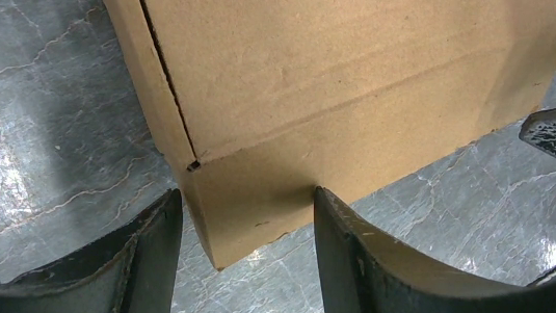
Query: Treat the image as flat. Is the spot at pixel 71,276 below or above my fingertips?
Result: Below.
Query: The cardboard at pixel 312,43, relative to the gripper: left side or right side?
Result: Right.
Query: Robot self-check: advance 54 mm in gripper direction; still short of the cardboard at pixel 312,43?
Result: Nope.
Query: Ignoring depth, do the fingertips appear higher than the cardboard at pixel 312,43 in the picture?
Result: Nope.
